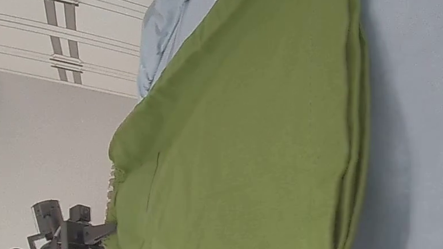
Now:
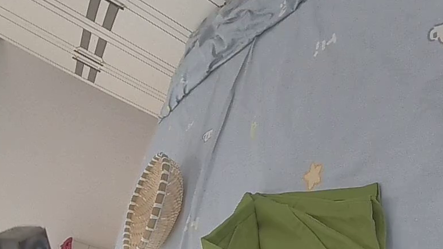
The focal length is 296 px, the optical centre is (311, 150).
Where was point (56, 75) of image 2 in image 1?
[46, 86]
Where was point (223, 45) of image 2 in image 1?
[163, 20]
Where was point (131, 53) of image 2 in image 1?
[102, 46]
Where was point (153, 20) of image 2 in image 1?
[111, 7]
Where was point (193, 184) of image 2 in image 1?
hidden
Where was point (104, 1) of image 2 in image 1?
[58, 3]
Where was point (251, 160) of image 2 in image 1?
hidden
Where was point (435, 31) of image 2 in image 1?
out of view
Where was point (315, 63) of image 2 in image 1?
hidden
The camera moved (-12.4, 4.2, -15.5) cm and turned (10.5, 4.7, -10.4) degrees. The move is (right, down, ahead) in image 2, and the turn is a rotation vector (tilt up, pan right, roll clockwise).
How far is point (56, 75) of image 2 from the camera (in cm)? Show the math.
Match in image 1: (46, 86)
Lens distortion: too large to triangulate
Estimated depth ≈ 205.5 cm
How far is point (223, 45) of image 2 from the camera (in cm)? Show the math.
Match in image 1: (163, 20)
Lens distortion: too large to triangulate
Estimated depth ≈ 90.5 cm
